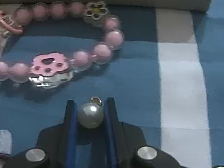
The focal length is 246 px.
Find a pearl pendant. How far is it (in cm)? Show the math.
Pixel: (90, 115)
Opposite edges: (90, 98), (90, 128)
Size in pixels = 128 − 98 = 30 px
Actual size ≈ 1.5 cm
Depth = focal length × actual size / size in pixels = 246 × 1.5 / 30 = 12.3 cm
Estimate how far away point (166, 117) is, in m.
0.126
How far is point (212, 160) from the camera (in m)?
0.108
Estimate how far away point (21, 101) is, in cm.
13.6
